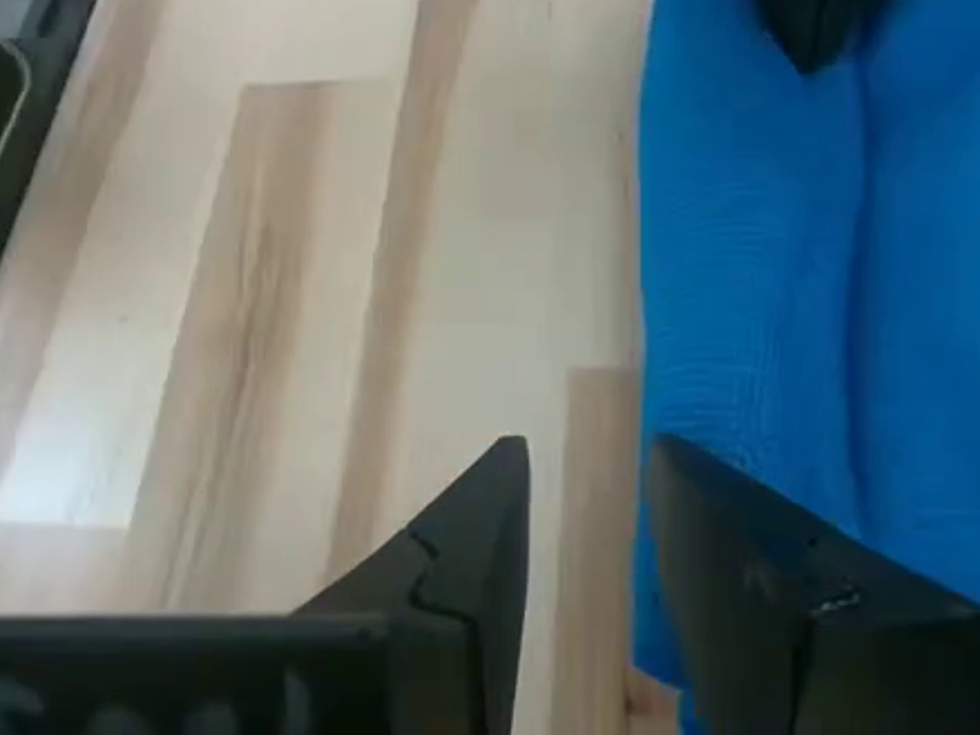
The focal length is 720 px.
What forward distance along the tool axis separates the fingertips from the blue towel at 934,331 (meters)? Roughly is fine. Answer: Roughly 0.02 meters.
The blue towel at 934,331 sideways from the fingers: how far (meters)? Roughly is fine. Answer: 0.06 meters right.
